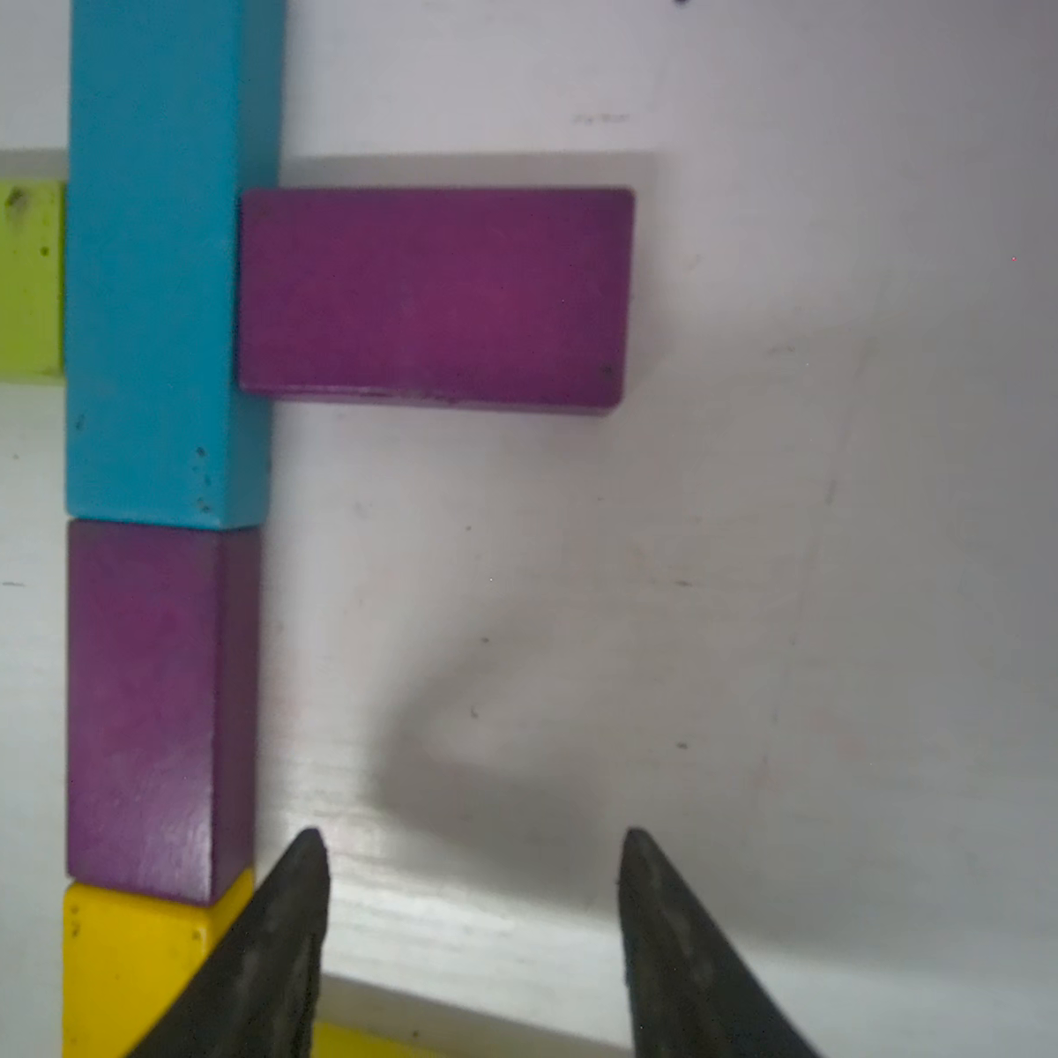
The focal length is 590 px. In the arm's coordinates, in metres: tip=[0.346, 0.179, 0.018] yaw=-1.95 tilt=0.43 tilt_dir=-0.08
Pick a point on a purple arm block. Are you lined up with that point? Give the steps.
Purple arm block: pixel (433, 292)
Going straight down, the gripper lands at: (473, 822)
Offset right in the image ≈ -0.004 m
Offset up in the image ≈ 0.082 m
Image right, in the arm's axes = (cos(yaw), sin(yaw)) = (cos(-1.95), sin(-1.95)) = (-0.370, -0.929)
Image up, in the arm's axes = (-sin(yaw), cos(yaw)) = (0.929, -0.370)
Move = offset right × image right + offset up × image up = -0.004 × (-0.370, -0.929) + 0.082 × (0.929, -0.370) = (0.078, -0.027) m
New position = tip + move = (0.346, 0.179) + (0.078, -0.027) = (0.424, 0.152) m
Distance to move = √(0.078² + (-0.027)²) = 0.083 m
Lined up (within 0.02 m)? 0.083 ≥ 0.02, so no
